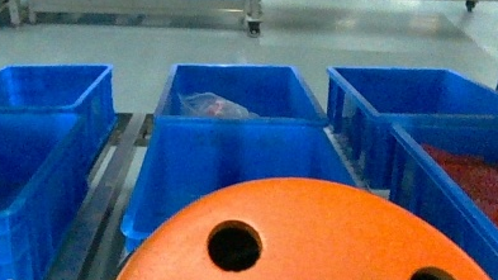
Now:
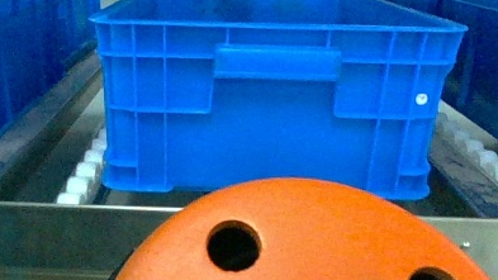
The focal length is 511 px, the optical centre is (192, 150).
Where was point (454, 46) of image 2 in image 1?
hidden
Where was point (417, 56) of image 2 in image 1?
hidden
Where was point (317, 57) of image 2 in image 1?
hidden
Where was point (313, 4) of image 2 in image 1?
[292, 139]
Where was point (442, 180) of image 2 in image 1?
out of view
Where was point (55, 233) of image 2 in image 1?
out of view
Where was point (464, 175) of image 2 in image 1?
out of view
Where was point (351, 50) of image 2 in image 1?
hidden
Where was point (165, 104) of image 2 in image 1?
out of view
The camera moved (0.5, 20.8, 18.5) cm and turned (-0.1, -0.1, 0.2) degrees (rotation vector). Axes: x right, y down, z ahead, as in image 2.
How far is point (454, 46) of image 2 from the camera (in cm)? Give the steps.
In image 1: hidden, so can't triangulate
Depth by eye ≈ 42.5 cm
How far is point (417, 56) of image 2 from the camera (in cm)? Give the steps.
In image 1: hidden, so can't triangulate
Depth by eye ≈ 42.7 cm
